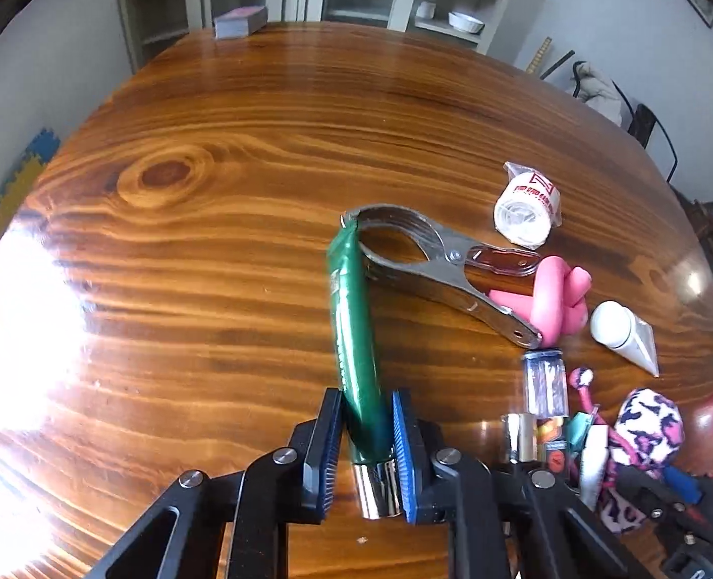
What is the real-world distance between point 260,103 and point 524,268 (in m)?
0.243

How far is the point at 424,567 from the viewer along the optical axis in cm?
9.5

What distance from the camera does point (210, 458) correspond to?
10.8cm

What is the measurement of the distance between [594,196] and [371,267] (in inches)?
10.68

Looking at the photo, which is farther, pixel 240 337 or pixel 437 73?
pixel 437 73

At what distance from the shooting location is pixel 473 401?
135 millimetres

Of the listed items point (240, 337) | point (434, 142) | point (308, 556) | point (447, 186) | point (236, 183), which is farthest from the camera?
point (434, 142)

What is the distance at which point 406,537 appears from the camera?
0.102m

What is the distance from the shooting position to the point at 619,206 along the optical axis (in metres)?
0.251

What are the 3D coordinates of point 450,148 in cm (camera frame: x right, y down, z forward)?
(7.4, -11.5, 22.4)

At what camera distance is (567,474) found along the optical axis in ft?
0.358

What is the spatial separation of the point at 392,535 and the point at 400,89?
351 millimetres

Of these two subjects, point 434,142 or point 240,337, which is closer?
point 240,337

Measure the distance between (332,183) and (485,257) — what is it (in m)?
0.101

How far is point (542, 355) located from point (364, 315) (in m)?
0.099

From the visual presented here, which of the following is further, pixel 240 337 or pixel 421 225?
pixel 421 225

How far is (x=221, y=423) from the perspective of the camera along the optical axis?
0.116m

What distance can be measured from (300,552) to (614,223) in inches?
14.37

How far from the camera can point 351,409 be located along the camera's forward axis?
0.108 m

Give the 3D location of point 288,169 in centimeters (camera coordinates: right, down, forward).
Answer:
(-4.4, -7.8, 18.8)

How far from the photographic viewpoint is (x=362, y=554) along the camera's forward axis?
0.097 m

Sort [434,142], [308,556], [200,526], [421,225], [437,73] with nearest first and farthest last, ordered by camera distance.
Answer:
[200,526] < [308,556] < [421,225] < [434,142] < [437,73]

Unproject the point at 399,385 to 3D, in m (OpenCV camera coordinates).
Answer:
(0.019, 0.043, 0.135)
